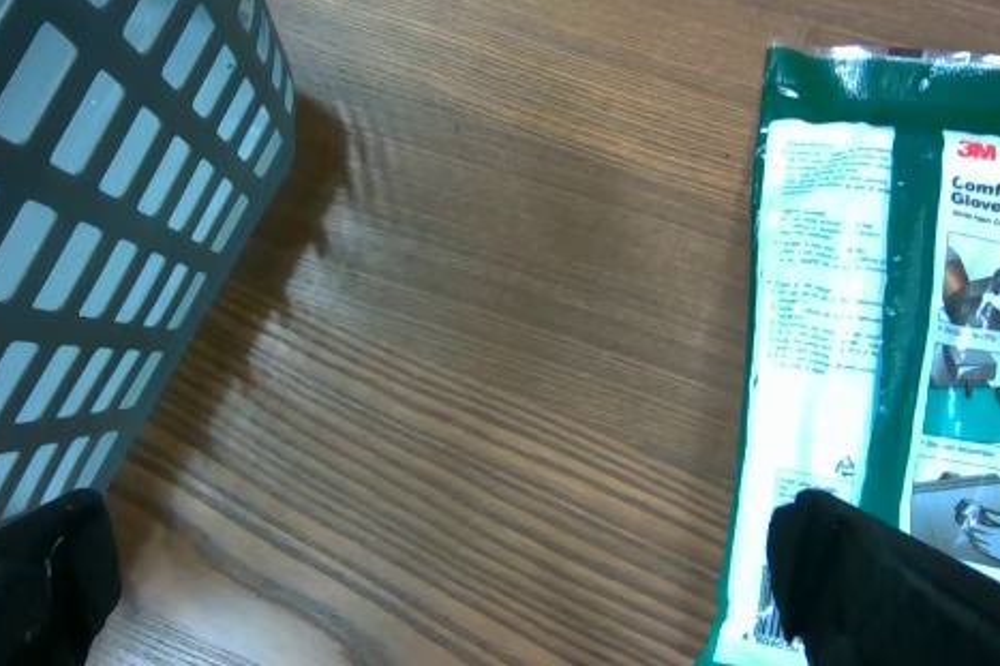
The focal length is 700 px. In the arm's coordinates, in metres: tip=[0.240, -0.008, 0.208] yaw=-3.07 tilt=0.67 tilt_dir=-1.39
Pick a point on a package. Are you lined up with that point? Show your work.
Package: at (926, 150)
Where the gripper would land if it went straight down: (490, 462)
Error right in the image ≈ 0.191 m
Error up in the image ≈ 0.136 m
Image right, in the arm's axes = (cos(yaw), sin(yaw)) = (cos(-3.07), sin(-3.07)) = (-0.997, -0.072)
Image up, in the arm's axes = (-sin(yaw), cos(yaw)) = (0.072, -0.997)
Move = error right * image right + error up * image up = 0.191 * (-0.997, -0.072) + 0.136 * (0.072, -0.997) = (-0.181, -0.149) m
Target = tip + move = (0.240, -0.008) + (-0.181, -0.149) = (0.059, -0.157) m
Length of the move = sqrt((-0.181)^2 + (-0.149)^2) = 0.234 m
Lined up (within 0.02 m)? 0.234 >= 0.02, so no
